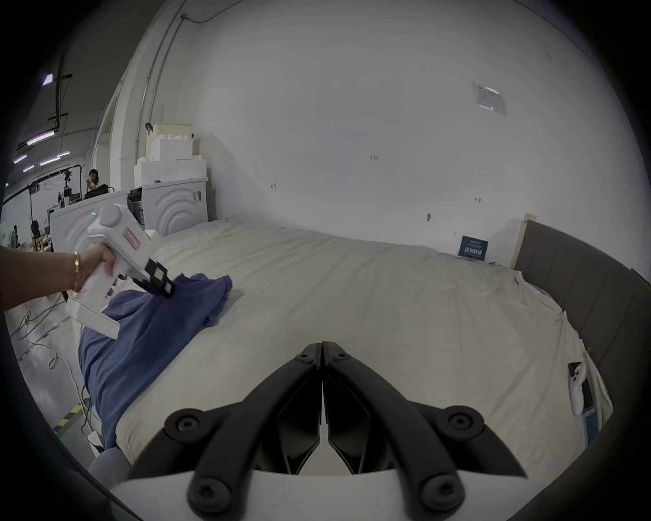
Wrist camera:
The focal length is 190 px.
The camera is separated from point (227, 151) by one hundred twenty-two centimetres.
From the viewpoint of this photo, point (474, 364) is twenty-eight centimetres away.
Between point (301, 130) and point (227, 151), the distance is sixty-seven centimetres.
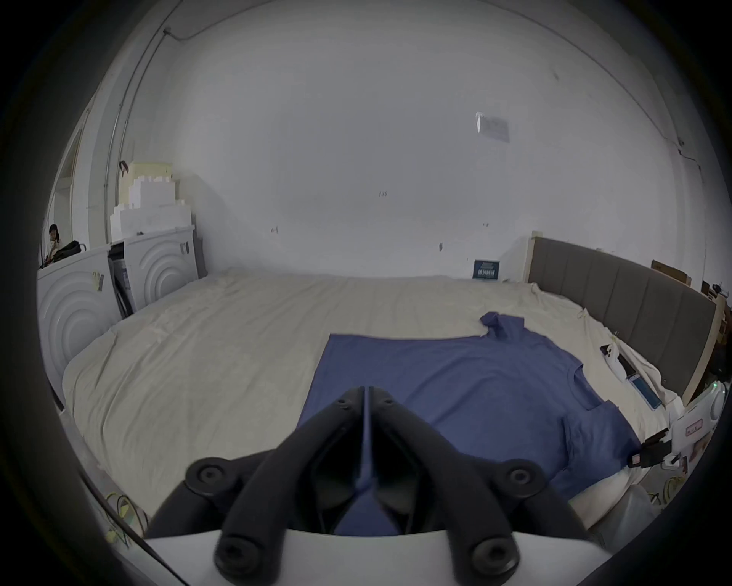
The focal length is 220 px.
The camera is separated from point (351, 314) by sixty-nine centimetres.
From the viewpoint of this photo, point (379, 234) is one hundred sixteen centimetres away.
Between point (336, 153) and point (298, 251), the distance is sixty centimetres.
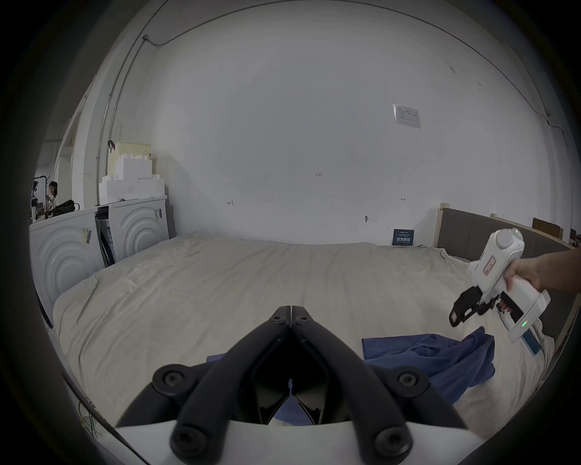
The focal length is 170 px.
The camera is separated from point (335, 205) by one hundred eleven centimetres.
From the viewpoint of this photo, point (330, 213) is one hundred twelve centimetres away.
Between point (322, 200) and point (328, 311), the distance is eighty centimetres.
